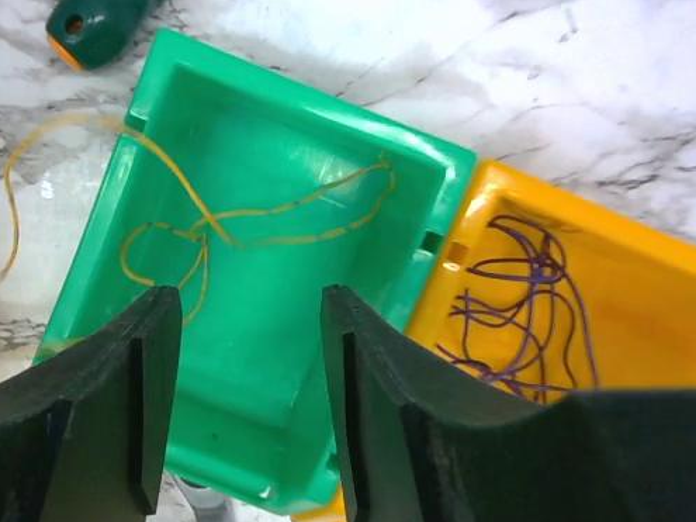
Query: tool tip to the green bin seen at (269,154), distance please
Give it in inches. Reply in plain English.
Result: The gap between the jaw tips and the green bin seen at (269,154) is about 5.1in.
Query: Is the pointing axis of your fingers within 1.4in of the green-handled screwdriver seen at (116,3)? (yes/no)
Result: No
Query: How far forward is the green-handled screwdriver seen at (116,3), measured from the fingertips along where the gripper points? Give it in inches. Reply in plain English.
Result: Ignoring sideways offset, the green-handled screwdriver seen at (116,3) is ahead of the fingertips along the gripper's pointing direction by 5.7in.
